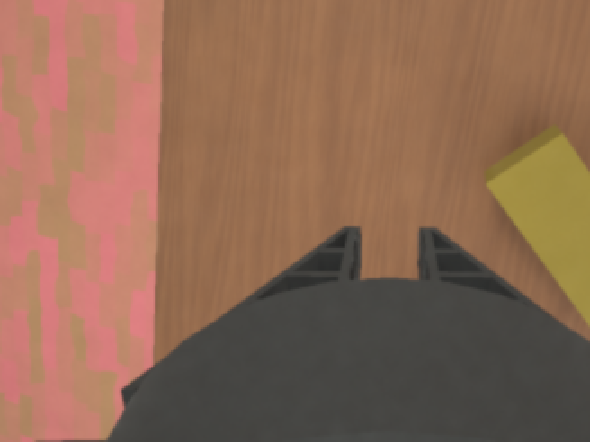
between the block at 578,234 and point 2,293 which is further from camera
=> point 2,293
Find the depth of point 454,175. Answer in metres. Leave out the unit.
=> 0.251
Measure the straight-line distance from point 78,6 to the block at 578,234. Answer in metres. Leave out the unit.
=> 1.199
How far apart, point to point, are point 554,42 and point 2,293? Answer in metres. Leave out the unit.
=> 1.530
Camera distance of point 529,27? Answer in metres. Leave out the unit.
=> 0.219
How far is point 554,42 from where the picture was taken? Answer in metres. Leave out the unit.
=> 0.218
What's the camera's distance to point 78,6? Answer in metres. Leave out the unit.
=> 1.198
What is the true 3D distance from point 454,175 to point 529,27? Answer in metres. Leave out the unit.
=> 0.074
